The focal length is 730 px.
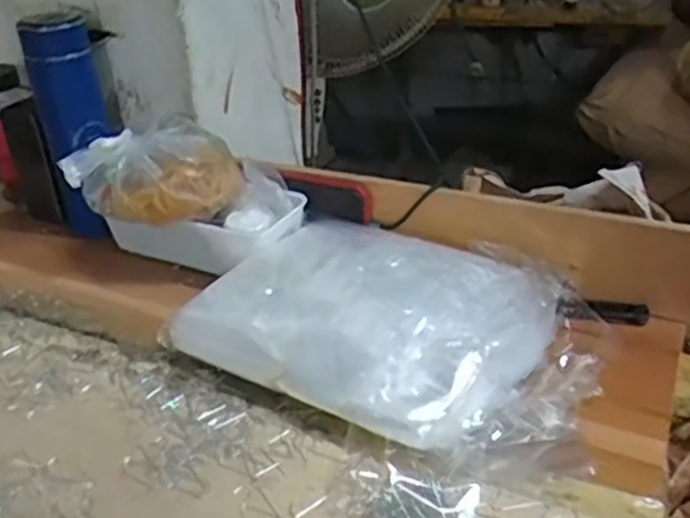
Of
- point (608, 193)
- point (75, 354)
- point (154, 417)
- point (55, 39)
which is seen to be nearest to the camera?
point (154, 417)

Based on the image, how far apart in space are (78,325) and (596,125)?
133.9 centimetres

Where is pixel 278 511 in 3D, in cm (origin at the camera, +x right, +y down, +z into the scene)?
(-4.2, 16.2, 47.1)

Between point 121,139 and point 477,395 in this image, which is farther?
point 121,139

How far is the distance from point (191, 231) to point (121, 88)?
19.6cm

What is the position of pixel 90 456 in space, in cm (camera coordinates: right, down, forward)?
(-17.9, 13.9, 51.6)

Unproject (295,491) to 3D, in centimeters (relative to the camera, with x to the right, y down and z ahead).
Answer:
(-3.2, 15.2, 48.1)

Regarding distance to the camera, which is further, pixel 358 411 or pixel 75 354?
pixel 75 354

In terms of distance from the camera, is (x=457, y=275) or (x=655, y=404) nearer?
(x=655, y=404)

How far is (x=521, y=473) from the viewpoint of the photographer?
0.487 metres

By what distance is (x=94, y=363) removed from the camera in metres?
0.601

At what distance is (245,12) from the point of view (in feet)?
2.558

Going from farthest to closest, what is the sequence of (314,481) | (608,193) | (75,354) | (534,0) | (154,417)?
(534,0), (608,193), (75,354), (154,417), (314,481)

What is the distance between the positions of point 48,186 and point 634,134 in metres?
1.360

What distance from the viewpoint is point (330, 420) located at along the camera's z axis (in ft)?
1.728

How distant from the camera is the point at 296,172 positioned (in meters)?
0.704

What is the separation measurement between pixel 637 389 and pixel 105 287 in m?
0.469

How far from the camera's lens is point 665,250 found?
582mm

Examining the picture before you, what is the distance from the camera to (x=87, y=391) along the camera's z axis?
572mm

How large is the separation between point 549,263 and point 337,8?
1.995ft

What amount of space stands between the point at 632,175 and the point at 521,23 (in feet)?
3.199

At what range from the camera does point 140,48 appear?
72.1 cm

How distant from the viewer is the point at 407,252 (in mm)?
610
